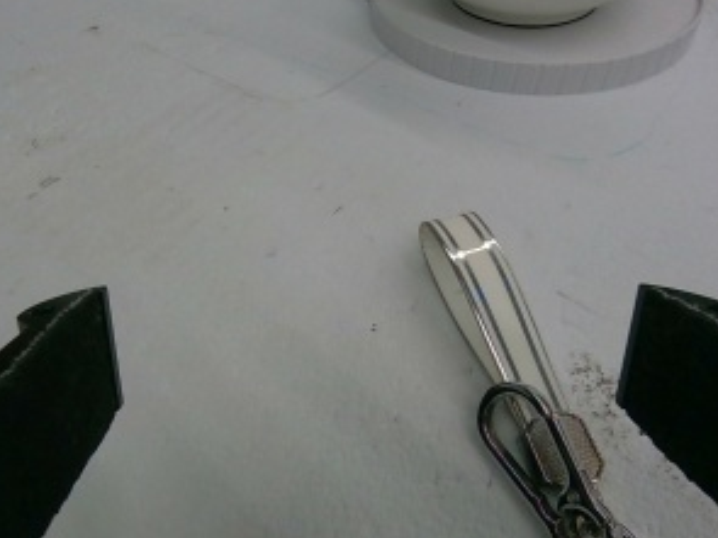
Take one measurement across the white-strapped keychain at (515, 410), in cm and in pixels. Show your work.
Physical span ≈ 2.5 cm
Opposite edges: (480, 428), (559, 390)
Apparent span = √((559 - 480)² + (428 - 390)²) = 88 px
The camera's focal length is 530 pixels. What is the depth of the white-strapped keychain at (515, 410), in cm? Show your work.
Distance from the camera = focal length × physical span / apparent span = 530 × 2.5 / 88 = 15.1 cm
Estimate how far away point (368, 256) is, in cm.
18.8
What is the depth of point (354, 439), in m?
0.15
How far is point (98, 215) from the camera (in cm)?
21.2
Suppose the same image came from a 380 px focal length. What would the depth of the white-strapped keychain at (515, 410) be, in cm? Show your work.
Distance from the camera = focal length × physical span / apparent span = 380 × 2.5 / 88 = 10.8 cm
